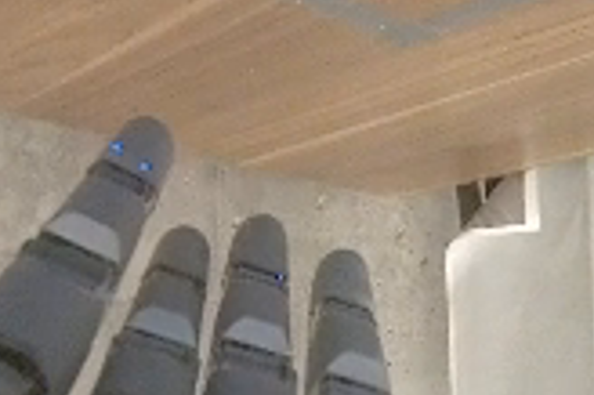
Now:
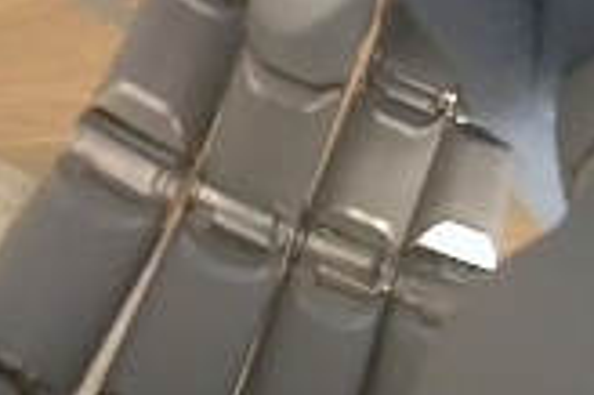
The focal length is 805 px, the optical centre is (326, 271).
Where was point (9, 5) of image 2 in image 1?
out of view
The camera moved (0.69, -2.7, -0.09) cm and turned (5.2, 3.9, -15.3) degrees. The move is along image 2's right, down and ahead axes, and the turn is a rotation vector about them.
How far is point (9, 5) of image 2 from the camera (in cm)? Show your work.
In image 1: out of view, so can't triangulate
Depth by eye ≈ 27.6 cm
